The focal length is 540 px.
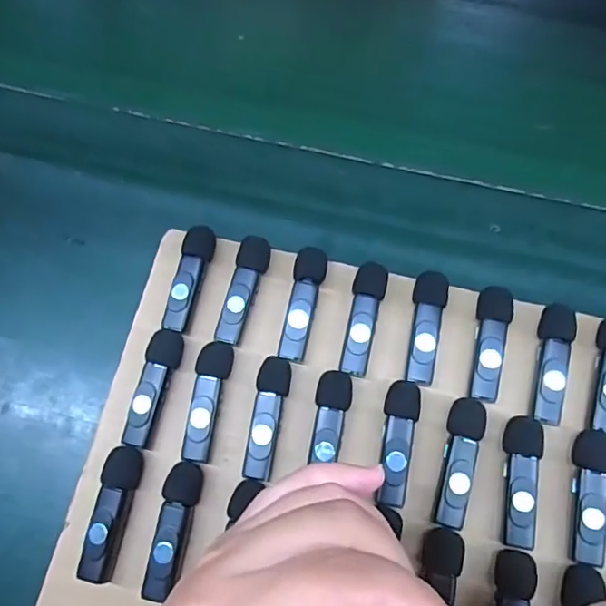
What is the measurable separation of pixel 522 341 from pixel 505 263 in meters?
0.049

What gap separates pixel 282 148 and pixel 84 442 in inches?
8.76

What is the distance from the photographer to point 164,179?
0.355 metres

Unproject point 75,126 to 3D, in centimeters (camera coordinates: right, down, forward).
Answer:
(-15.4, -12.0, 36.8)

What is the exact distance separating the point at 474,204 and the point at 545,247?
0.167 ft

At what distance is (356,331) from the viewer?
300 millimetres

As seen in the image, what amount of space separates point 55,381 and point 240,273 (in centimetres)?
12.6

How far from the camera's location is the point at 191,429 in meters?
0.287

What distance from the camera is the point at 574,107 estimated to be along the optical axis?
0.435m

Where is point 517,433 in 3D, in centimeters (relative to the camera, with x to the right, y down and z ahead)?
(11.3, 6.9, 28.6)

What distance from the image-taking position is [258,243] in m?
0.320

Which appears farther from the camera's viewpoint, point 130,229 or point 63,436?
point 130,229

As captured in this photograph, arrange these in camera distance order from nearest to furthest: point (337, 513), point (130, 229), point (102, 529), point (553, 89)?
point (337, 513), point (102, 529), point (130, 229), point (553, 89)

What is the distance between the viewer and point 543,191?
0.356 m

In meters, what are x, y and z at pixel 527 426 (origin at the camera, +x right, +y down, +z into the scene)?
(0.119, 0.065, 0.286)

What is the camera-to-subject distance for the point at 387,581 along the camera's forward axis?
0.499ft

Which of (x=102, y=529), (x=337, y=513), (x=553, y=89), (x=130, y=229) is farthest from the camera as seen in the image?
(x=553, y=89)

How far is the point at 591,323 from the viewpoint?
30.8 cm

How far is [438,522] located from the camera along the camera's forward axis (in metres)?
0.275

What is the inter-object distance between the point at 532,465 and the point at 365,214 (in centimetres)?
17.2

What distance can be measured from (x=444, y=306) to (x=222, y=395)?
136 mm

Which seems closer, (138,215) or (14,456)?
(14,456)

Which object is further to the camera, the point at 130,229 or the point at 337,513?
the point at 130,229
